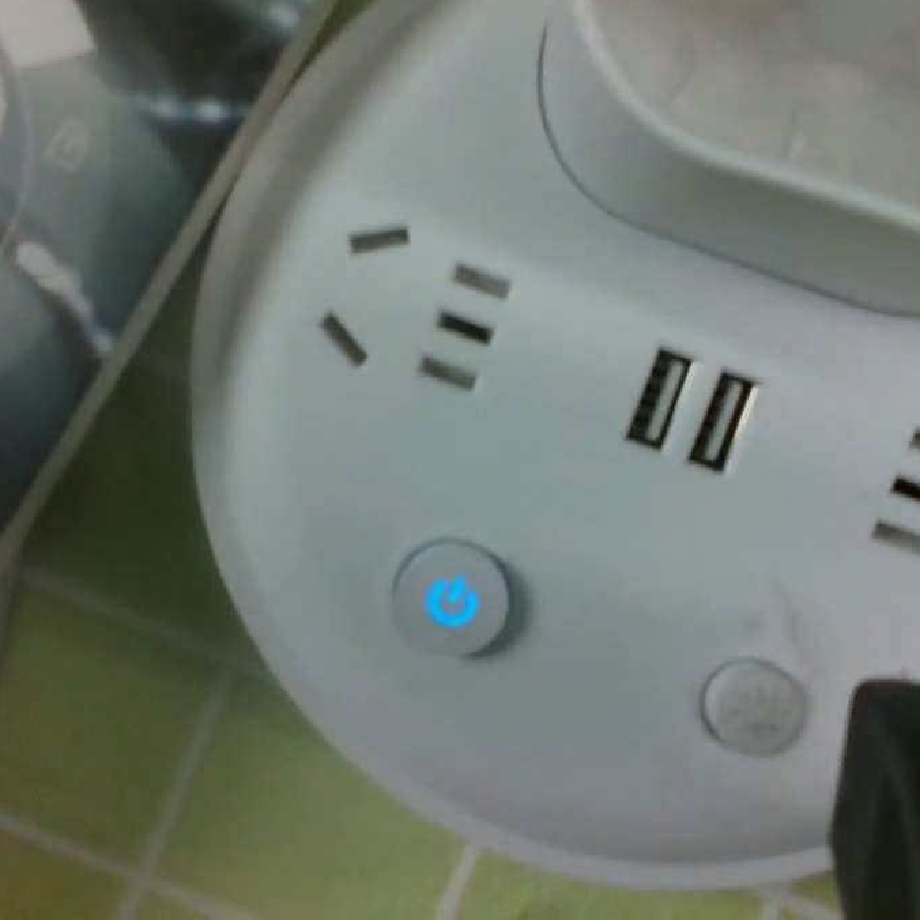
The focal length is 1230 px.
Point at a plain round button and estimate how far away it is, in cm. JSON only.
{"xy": [756, 708], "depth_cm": 18.9}
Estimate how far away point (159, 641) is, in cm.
20.6
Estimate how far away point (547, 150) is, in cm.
17.6
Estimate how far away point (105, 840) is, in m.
0.210
